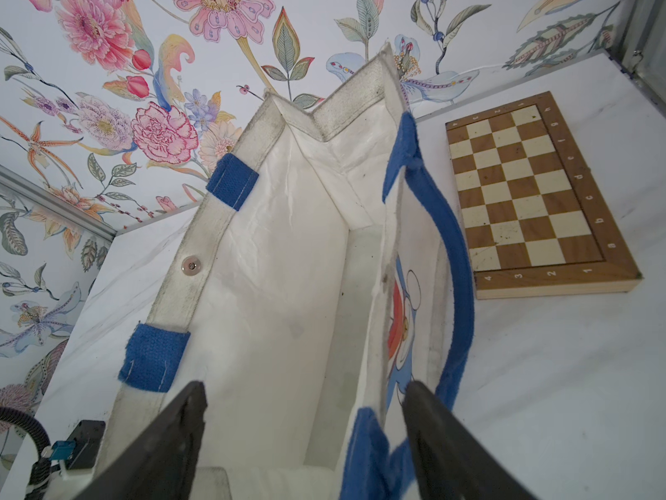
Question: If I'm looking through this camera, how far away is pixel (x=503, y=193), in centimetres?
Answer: 34.1

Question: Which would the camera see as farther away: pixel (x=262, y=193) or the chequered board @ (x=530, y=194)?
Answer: chequered board @ (x=530, y=194)

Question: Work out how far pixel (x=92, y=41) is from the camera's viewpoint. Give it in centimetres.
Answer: 40.4

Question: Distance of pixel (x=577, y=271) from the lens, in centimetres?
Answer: 28.4

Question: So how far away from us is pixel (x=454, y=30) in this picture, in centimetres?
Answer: 42.1

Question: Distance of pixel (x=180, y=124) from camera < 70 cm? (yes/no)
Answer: yes

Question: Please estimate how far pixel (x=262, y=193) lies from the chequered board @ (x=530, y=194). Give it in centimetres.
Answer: 29.0

